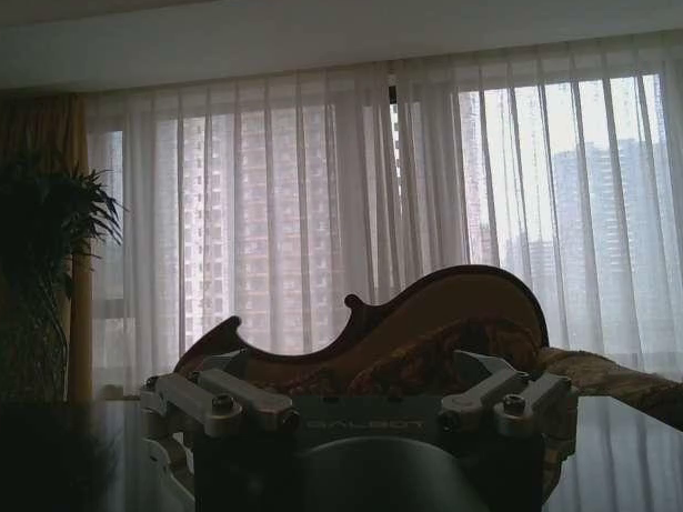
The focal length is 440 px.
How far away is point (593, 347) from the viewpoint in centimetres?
232.7

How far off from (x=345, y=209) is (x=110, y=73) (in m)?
1.533

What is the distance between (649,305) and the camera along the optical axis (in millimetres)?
2344

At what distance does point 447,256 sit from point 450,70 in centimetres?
111.6

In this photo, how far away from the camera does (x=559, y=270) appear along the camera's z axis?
241.4cm

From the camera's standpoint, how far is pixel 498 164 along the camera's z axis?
2520 mm

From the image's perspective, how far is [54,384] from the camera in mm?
2001

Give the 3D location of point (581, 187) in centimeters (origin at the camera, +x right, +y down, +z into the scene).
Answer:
(134.0, -38.5, 244.7)

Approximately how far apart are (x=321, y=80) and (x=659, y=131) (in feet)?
6.357

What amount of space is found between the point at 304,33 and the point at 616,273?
206.9 cm

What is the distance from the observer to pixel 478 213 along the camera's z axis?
2.505 meters

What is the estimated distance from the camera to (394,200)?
2555mm

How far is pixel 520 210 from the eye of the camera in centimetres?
247.7

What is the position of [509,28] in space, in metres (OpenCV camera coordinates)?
(0.836, -1.138, 2.177)

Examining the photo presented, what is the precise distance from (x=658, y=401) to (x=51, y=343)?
2.304 meters

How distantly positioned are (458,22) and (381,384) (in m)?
1.728

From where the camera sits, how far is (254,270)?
2.577 m

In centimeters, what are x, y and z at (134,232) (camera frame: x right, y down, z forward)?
(-129.3, -14.6, 268.3)
